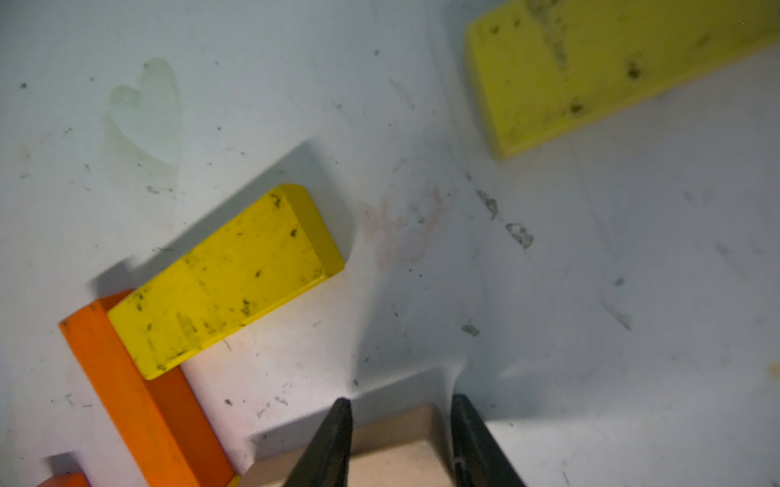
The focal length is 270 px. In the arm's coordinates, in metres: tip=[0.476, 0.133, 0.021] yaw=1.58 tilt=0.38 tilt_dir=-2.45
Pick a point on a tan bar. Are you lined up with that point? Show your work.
Tan bar: pixel (392, 447)
Where the gripper would land: (398, 398)
Gap right in the picture ≈ 0.001 m
Gap up in the picture ≈ -0.006 m
Picture right, in the arm's axes = (cos(yaw), sin(yaw)) = (cos(1.58), sin(1.58)) = (-0.009, 1.000)
Picture up, in the arm's axes = (-sin(yaw), cos(yaw)) = (-1.000, -0.009)
Move = gap right × picture right + gap up × picture up = 0.001 × (-0.009, 1.000) + (-0.006) × (-1.000, -0.009) = (0.006, 0.001) m
Target = tip + move = (0.476, 0.133) + (0.006, 0.001) = (0.482, 0.134) m
Distance to move = √(0.006² + 0.001²) = 0.006 m
Lined up (within 0.02 m)? 0.006 < 0.02, so yes
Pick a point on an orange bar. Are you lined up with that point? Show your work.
Orange bar: pixel (139, 392)
Where the gripper would land: (398, 398)
Gap right in the picture ≈ -0.102 m
Gap up in the picture ≈ -0.004 m
Picture right, in the arm's axes = (cos(yaw), sin(yaw)) = (cos(1.58), sin(1.58)) = (-0.009, 1.000)
Picture up, in the arm's axes = (-sin(yaw), cos(yaw)) = (-1.000, -0.009)
Move = gap right × picture right + gap up × picture up = -0.102 × (-0.009, 1.000) + (-0.004) × (-1.000, -0.009) = (0.005, -0.102) m
Target = tip + move = (0.476, 0.133) + (0.005, -0.102) = (0.481, 0.031) m
Distance to move = √(0.005² + (-0.102)²) = 0.102 m
Lined up (within 0.02 m)? 0.102 ≥ 0.02, so no
